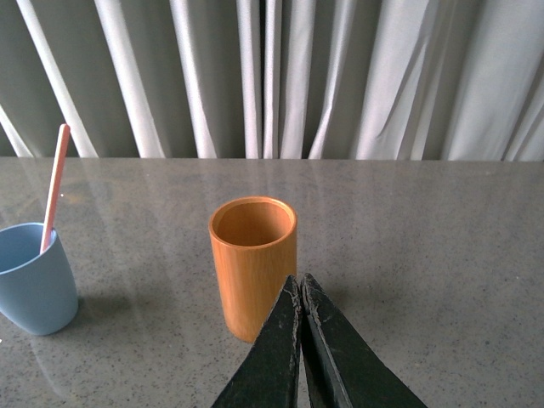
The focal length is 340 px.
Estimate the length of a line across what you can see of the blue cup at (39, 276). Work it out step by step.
Actual size ≈ 11.6 cm
Edge pixels: (39, 223), (39, 334)
Size in pixels = 334 − 223 = 111 px
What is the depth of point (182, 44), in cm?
58.2
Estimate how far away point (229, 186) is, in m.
0.61
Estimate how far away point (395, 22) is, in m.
0.53
